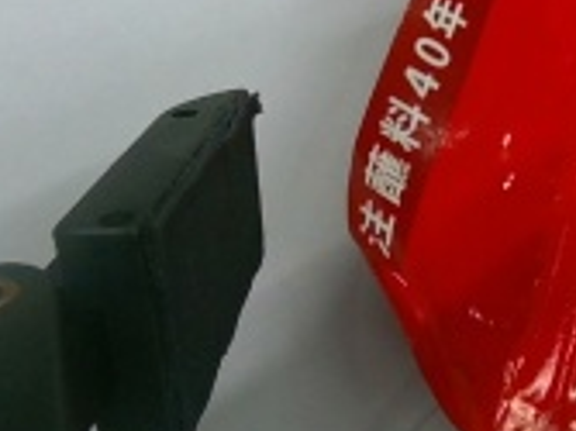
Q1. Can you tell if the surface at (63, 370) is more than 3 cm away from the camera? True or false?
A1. true

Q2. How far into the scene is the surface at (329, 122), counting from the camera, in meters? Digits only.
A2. 0.142

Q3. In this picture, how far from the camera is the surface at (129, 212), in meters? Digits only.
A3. 0.080

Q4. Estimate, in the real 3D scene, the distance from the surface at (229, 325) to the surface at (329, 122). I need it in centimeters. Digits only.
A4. 5.6

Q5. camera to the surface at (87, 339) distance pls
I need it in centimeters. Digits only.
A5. 8.1

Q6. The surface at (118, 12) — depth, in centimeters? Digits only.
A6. 14.9

